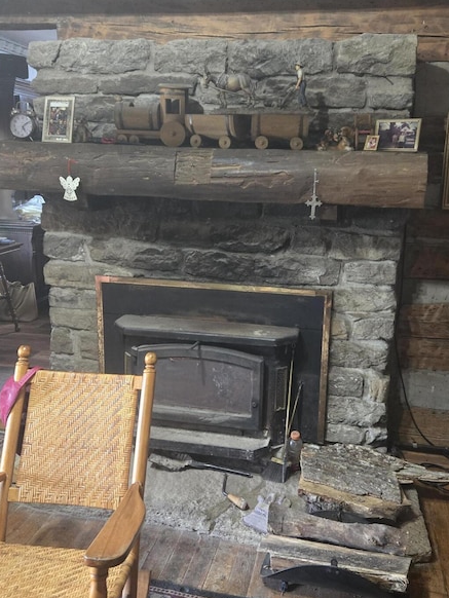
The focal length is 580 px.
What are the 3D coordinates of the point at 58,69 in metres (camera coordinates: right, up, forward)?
(-0.74, 1.02, 2.60)

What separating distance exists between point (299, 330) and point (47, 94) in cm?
154

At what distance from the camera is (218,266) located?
2620mm

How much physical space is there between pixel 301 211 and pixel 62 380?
125 centimetres

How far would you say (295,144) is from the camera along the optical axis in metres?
2.28

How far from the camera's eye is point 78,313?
282cm

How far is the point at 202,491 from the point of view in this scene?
2484 millimetres

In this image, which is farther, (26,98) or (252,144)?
(26,98)

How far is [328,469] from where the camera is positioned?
230 cm

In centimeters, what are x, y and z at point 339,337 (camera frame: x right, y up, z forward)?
(51, -17, 257)

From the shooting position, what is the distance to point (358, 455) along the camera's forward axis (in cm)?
244

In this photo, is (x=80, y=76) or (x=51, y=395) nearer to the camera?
(x=51, y=395)

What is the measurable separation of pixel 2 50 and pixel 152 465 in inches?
178

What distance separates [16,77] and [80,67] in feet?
8.99

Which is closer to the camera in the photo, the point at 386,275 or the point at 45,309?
the point at 386,275

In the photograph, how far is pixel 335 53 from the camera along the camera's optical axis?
2.36m

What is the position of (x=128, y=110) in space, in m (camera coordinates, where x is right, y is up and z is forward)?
(-0.39, 0.78, 2.41)

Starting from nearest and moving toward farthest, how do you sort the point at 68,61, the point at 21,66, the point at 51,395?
1. the point at 51,395
2. the point at 68,61
3. the point at 21,66

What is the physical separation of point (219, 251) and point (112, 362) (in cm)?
75

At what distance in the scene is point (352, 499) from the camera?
84.4 inches

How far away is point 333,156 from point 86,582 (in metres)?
1.63

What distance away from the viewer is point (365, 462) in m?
2.38

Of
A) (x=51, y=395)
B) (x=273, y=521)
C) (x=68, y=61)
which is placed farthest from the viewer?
(x=68, y=61)
